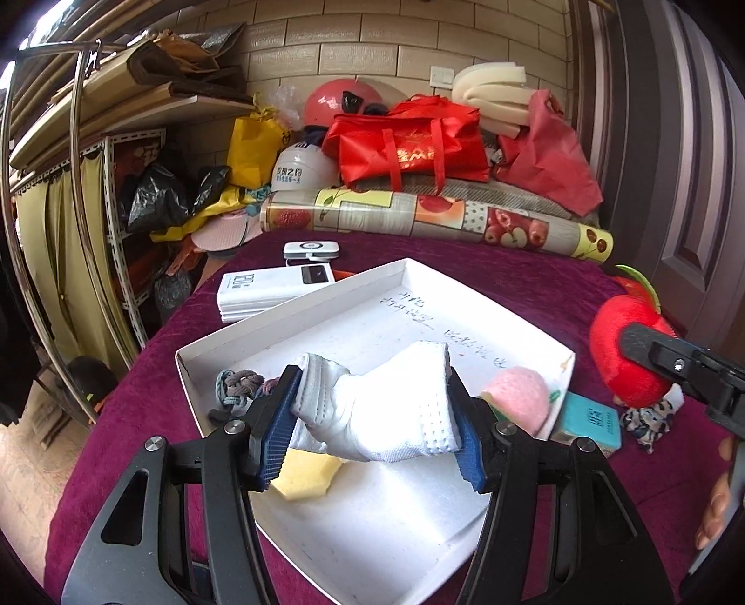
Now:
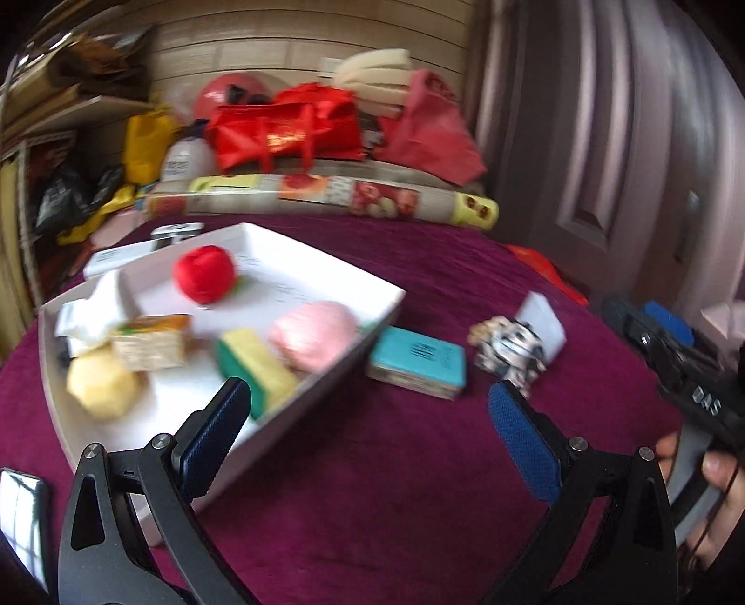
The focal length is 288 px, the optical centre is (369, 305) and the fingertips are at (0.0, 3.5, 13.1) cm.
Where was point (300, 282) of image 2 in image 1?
[471, 331]
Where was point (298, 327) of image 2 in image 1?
[510, 400]
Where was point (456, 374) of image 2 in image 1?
[617, 439]
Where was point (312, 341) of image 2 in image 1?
[524, 415]
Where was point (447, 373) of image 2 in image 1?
[611, 438]
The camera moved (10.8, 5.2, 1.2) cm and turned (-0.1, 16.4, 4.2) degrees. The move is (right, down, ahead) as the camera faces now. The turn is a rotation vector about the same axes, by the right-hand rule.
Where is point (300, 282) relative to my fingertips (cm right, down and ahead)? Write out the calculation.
In image 1: (471, 331)
Lens distortion: too large to triangulate
Depth ≈ 33.2 cm
Right of the camera ≈ -8.1 cm
Down from the camera ≈ -2.7 cm
From the fingertips = (right, down, depth) − fingertips = (-8.1, -2.7, 33.2) − (0.0, 3.5, 13.1) = (-8.1, -6.2, 20.1) cm
Between the fingers? no
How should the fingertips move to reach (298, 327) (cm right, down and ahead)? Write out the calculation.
In image 1: (510, 400)
Lens distortion: too large to triangulate
Depth ≈ 20.8 cm
Right of the camera = (x − centre x) × depth / focal length = (298 − 369) × 20.8 / 288 = -5.1 cm
Down from the camera = (y − centre y) × depth / focal length = (327 − 305) × 20.8 / 288 = 1.6 cm
From the fingertips = (right, down, depth) − fingertips = (-5.1, 1.6, 20.8) − (0.0, 3.5, 13.1) = (-5.1, -1.9, 7.7) cm
Between the fingers? no
